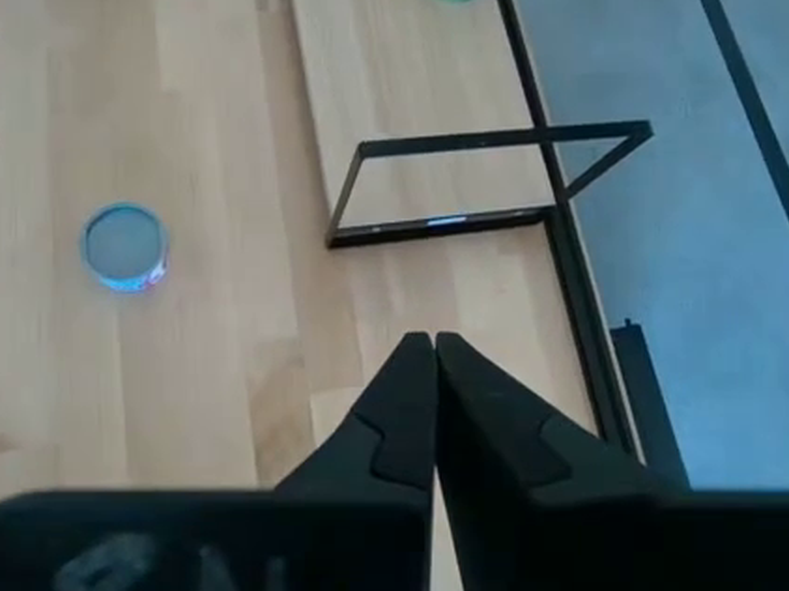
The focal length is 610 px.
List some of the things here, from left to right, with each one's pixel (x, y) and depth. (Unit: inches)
1. blue round lid: [122, 242]; 18.8 in
2. black metal frame: [612, 419]; 20.4 in

